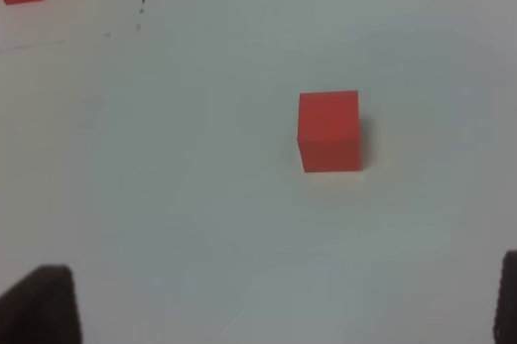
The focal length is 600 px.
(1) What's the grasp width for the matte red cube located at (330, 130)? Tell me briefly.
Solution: Close to 1.6 inches.
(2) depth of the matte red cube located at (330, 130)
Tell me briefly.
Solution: Maybe 15.6 inches.
